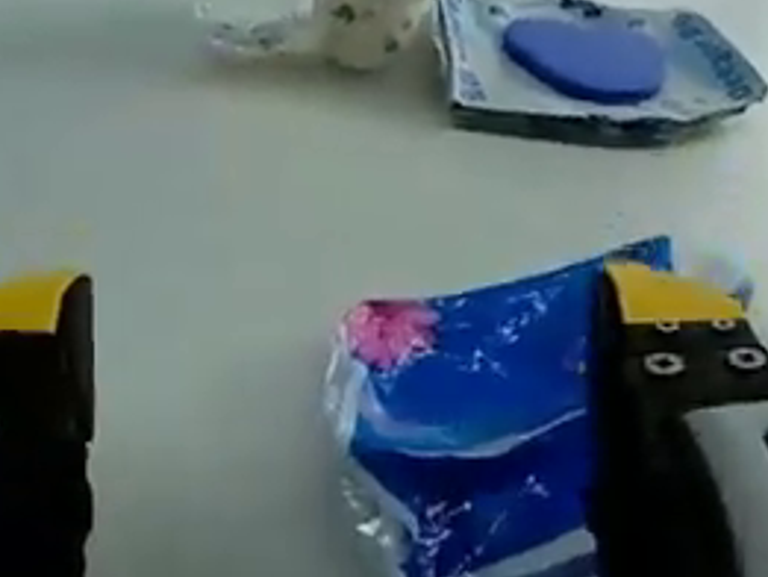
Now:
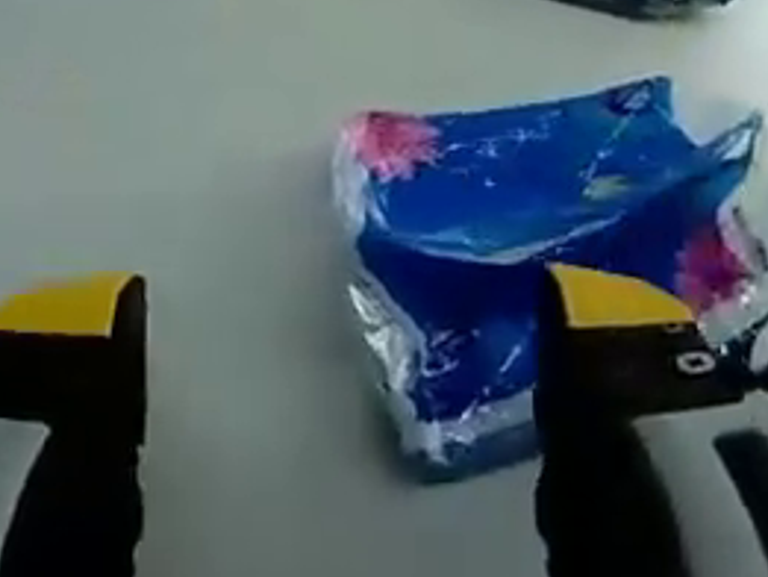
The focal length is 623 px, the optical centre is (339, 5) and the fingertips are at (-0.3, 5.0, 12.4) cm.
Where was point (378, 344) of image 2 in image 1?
[370, 531]
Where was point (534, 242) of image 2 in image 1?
[517, 432]
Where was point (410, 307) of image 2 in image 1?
[403, 493]
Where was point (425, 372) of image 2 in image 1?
[420, 542]
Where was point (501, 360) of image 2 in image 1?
[489, 525]
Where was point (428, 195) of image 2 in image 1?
[424, 386]
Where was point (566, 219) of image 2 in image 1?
[551, 409]
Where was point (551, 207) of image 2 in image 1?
[542, 391]
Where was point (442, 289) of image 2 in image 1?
[433, 474]
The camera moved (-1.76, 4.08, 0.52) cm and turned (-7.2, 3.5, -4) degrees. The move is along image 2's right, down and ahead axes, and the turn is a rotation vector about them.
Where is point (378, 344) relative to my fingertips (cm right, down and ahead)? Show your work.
Same point in image 1: (370, 531)
Lens distortion: too large to triangulate
Depth ≈ 13.1 cm
Right of the camera ≈ 0.9 cm
Down from the camera ≈ 8.0 cm
From the fingertips = (right, down, depth) - fingertips = (0.9, 8.0, 13.1) - (-0.3, 5.0, 12.4) = (1.2, 3.0, 0.7) cm
Between the fingers? no
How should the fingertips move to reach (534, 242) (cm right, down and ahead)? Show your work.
Same point in image 1: (517, 432)
Lens distortion: too large to triangulate
Depth ≈ 14.4 cm
Right of the camera ≈ 4.9 cm
Down from the camera ≈ 6.0 cm
From the fingertips = (right, down, depth) - fingertips = (4.9, 6.0, 14.4) - (-0.3, 5.0, 12.4) = (5.2, 1.0, 2.0) cm
Between the fingers? no
